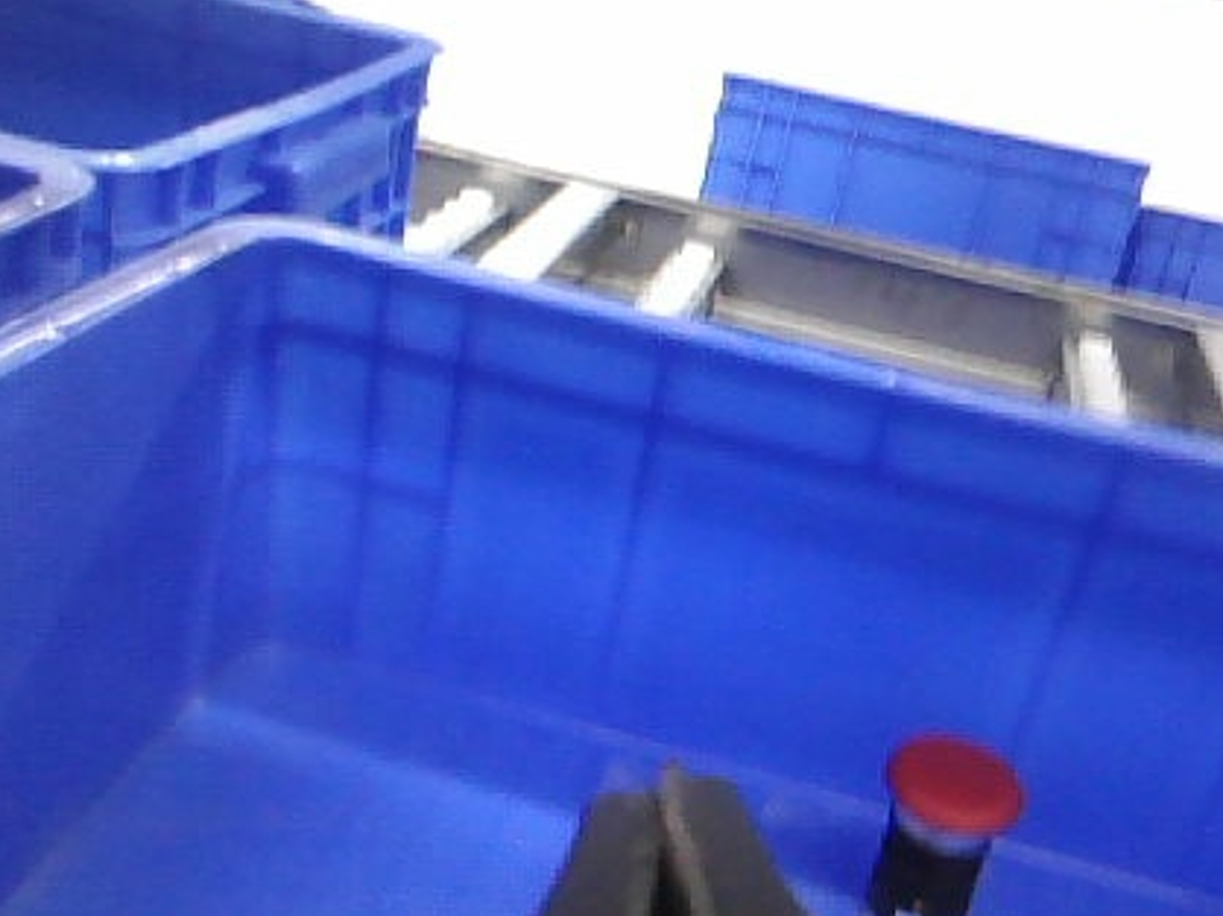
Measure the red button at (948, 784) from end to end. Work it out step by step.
True size ≈ 3.7 cm
Endpoints: (891, 768), (1023, 806)
Size in the image = √((1023 − 891)² + (806 − 768)²) = 137 px
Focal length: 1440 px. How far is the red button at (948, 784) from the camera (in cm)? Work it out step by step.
Distance from the camera = focal length × true size ÷ size in the image = 1440 × 3.7 ÷ 137 = 38.9 cm
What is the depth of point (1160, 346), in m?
1.092
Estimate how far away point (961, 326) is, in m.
1.110
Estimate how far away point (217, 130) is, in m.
0.546
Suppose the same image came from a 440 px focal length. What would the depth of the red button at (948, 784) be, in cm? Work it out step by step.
Distance from the camera = focal length × true size ÷ size in the image = 440 × 3.7 ÷ 137 = 11.9 cm
